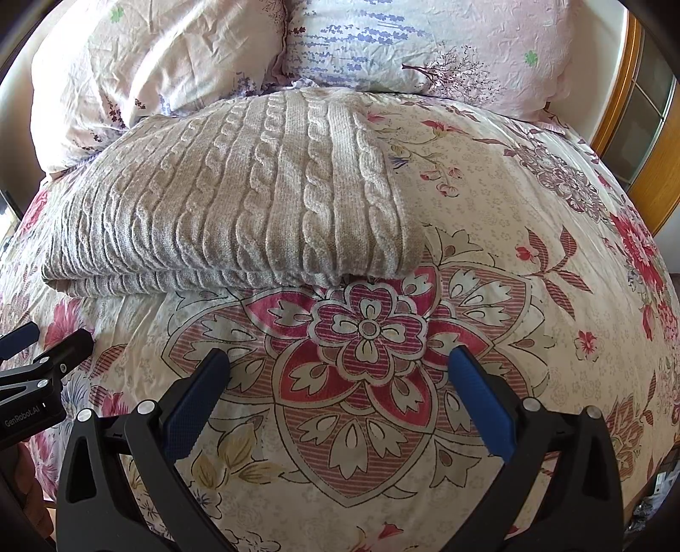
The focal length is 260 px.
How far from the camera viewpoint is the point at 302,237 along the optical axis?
0.101 meters

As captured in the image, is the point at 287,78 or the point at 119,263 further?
the point at 287,78

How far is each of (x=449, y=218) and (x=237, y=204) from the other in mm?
129

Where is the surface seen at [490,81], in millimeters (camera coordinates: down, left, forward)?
(-245, -191, 221)

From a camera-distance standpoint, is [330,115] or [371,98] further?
[371,98]

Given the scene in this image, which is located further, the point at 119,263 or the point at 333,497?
the point at 119,263

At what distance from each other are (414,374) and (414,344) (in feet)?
0.048

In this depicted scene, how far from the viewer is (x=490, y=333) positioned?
119 mm

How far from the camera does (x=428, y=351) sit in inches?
4.59

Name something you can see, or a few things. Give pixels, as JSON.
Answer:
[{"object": "pillows", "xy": [383, 43]}]

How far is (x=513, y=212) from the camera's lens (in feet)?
0.545

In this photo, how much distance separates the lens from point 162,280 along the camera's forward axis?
0.385 ft

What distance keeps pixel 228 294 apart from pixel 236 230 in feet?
0.145

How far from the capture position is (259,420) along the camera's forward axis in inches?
3.81

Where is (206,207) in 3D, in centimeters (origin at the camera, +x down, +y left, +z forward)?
(-3.0, 5.9, 10.3)

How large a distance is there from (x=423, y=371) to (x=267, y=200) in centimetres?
10.4

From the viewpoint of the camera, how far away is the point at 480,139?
221 millimetres

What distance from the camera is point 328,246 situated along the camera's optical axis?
101mm
